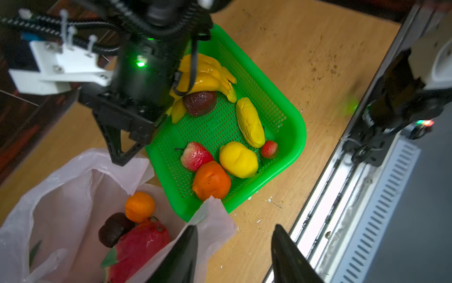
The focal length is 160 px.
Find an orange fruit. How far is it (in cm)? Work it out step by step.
Position in the image: (212, 179)
Opposite edges: (196, 194), (225, 171)
Size in pixels = √((225 - 196)² + (194 - 171)²) = 37 px
Physical size ≈ 6.6 cm
Distance = focal length · physical size / size in pixels = 160 · 6.6 / 37 = 28.5 cm
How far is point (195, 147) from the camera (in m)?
0.34
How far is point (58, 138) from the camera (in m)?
0.48
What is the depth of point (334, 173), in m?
0.33
